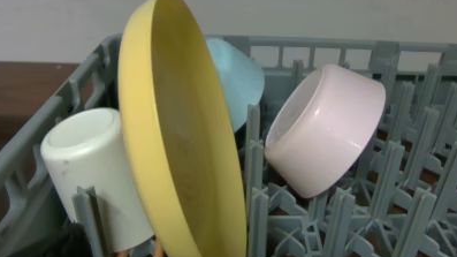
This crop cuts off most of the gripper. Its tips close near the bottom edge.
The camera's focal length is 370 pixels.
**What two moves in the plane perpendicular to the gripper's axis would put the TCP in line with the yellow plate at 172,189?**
You'd move 0.040m left and 0.020m down.

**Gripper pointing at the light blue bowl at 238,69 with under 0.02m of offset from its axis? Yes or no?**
no

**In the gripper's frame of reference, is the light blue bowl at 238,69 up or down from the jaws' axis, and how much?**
It's 0.031m down in the gripper's frame.

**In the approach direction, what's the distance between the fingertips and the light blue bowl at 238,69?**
Around 0.257m to go.

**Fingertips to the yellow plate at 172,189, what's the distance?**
Around 0.072m, I'd say.

